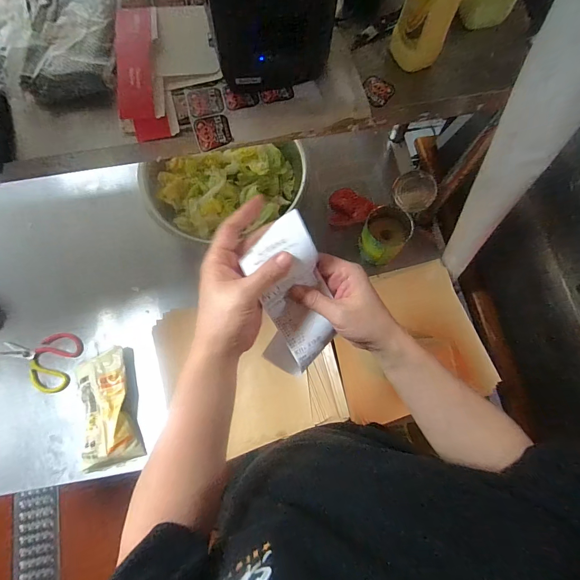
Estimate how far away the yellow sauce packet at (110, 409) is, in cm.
71.9
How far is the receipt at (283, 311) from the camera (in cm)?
38.9
